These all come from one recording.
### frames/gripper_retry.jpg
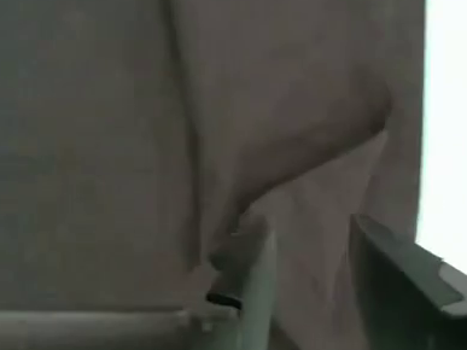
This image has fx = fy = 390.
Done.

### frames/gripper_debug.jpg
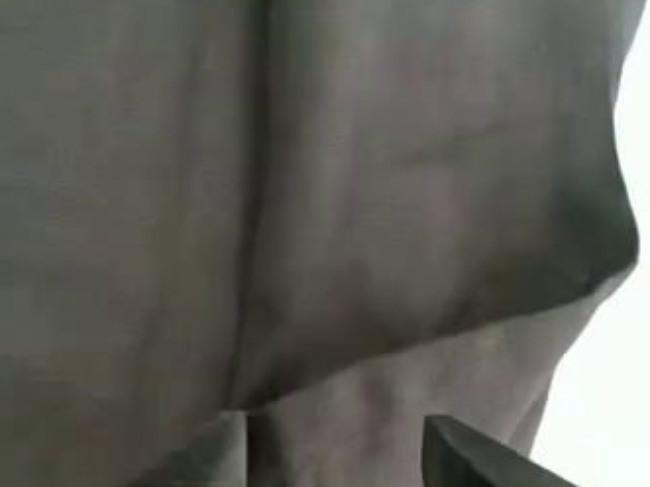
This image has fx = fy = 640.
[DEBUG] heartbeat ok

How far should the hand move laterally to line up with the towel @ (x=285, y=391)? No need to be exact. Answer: left 8 mm
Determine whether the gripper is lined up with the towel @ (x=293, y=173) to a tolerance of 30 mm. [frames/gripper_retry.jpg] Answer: yes
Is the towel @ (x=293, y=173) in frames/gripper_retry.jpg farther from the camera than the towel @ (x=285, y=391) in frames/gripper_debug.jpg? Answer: yes
